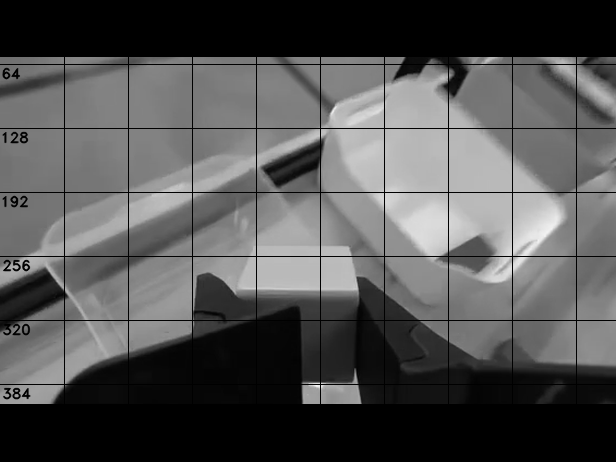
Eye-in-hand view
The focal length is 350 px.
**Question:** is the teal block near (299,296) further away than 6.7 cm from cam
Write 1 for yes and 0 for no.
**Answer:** 1

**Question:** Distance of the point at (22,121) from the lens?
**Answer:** In this image, the depth of the point at (22,121) is roughly 127.8 cm.

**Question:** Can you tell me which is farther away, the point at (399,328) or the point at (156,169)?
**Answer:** Given the point at (399,328) and the point at (156,169), the farther one from the lens is the point at (156,169).

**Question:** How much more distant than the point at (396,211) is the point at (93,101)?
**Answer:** The difference in camera distance, the point at (93,101) minus the point at (396,211), is 104.2 cm.

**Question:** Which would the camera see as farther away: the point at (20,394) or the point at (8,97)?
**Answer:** Depth comparison of the point at (20,394) and the point at (8,97): the farther is the point at (8,97).

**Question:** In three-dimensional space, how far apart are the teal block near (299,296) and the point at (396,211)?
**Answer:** In the real scene, the teal block near (299,296) and the point at (396,211) are separated by 29.4 cm, point to point.

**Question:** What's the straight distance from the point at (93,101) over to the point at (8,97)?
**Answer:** The distance from the point at (93,101) to the point at (8,97) is 27.7 cm.

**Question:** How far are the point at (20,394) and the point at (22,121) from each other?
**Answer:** The 3D distance between the point at (20,394) and the point at (22,121) comes to 144.6 cm.

